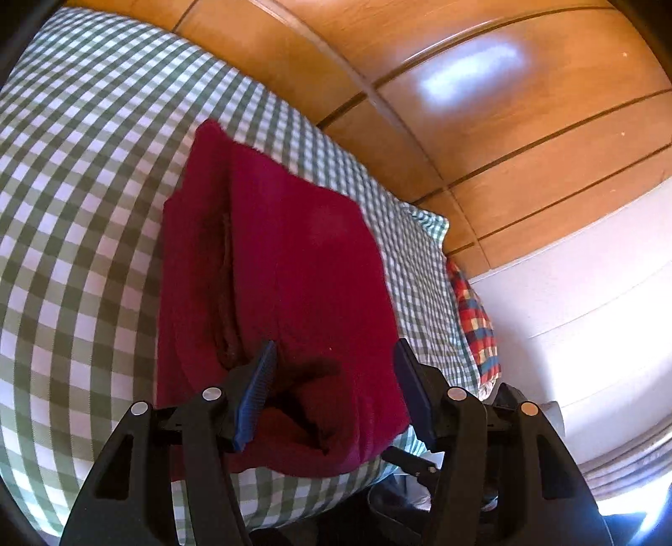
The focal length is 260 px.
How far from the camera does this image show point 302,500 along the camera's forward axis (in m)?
0.181

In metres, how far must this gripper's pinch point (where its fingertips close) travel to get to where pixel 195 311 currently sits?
0.105

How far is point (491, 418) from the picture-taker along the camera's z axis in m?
0.064

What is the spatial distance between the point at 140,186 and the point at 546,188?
1.093 m

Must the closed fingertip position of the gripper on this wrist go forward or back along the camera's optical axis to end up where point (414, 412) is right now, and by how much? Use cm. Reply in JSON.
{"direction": "back", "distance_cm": 4.8}

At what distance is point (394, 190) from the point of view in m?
0.701

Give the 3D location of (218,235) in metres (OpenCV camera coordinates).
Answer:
(-0.096, -0.036, 0.196)

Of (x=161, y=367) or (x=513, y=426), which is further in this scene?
(x=161, y=367)

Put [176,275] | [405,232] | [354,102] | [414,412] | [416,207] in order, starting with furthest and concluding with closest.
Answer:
[416,207], [405,232], [354,102], [176,275], [414,412]

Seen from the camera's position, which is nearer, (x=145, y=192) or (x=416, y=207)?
(x=145, y=192)

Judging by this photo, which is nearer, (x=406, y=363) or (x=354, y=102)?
(x=406, y=363)

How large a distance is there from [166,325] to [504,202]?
0.983 metres

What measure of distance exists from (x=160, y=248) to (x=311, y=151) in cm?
31.7

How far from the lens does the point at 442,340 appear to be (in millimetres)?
581

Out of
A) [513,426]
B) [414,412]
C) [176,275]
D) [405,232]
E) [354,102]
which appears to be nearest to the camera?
[513,426]

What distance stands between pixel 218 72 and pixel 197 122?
14.4cm

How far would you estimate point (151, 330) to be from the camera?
0.148m

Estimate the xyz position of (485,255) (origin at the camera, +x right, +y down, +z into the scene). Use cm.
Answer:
(69.7, -11.5, 105.3)

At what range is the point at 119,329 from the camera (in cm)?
12.9

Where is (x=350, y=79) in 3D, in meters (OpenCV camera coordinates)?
(0.030, -0.396, 0.400)

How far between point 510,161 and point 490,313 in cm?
85.0

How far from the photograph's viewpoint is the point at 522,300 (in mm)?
1063

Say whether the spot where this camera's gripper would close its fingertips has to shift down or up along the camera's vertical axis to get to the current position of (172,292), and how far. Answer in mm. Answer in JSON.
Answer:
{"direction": "up", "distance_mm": 25}

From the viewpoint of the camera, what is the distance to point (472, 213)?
803 millimetres

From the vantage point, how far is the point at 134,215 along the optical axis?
0.159m

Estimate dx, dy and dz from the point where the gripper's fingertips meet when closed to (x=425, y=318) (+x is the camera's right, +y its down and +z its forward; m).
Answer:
(0.197, 0.049, 0.408)

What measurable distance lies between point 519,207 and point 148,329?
1079 millimetres
